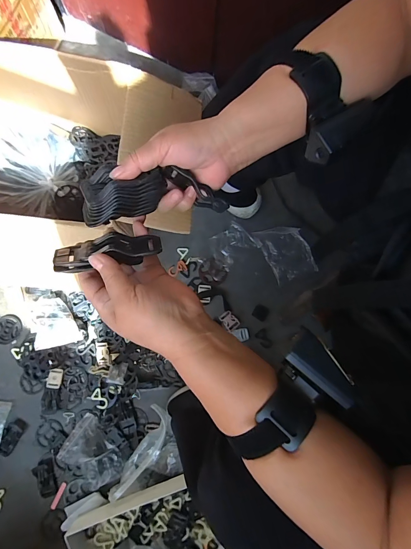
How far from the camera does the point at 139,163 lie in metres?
0.274

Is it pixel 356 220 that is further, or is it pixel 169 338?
pixel 356 220

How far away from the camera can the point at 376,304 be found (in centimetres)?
37.2

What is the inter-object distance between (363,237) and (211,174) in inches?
10.21

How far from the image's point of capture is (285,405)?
0.755ft

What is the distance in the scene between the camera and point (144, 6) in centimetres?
66.5

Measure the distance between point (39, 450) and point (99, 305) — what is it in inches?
23.56

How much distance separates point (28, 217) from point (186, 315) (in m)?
0.386

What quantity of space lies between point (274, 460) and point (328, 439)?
0.044m

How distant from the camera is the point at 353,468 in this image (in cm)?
21.8

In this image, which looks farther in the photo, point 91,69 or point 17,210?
point 17,210

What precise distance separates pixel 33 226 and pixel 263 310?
0.506 metres

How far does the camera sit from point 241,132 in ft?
0.910

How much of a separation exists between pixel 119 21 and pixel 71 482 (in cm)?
107.0

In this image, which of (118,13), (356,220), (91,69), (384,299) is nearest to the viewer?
(384,299)

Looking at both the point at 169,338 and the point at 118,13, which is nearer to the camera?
the point at 169,338

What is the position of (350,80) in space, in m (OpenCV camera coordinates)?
(0.133, -0.178, 0.281)

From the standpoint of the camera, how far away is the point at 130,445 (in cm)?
65.4

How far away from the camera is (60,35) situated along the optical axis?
2.642 ft

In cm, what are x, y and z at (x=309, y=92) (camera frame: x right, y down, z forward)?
(9.3, -16.2, 27.3)

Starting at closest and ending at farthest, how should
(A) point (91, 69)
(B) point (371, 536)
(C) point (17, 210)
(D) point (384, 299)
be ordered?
(B) point (371, 536), (D) point (384, 299), (A) point (91, 69), (C) point (17, 210)

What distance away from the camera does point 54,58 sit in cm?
54.0

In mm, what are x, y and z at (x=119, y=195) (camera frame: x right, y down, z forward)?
(-79, -73, 280)
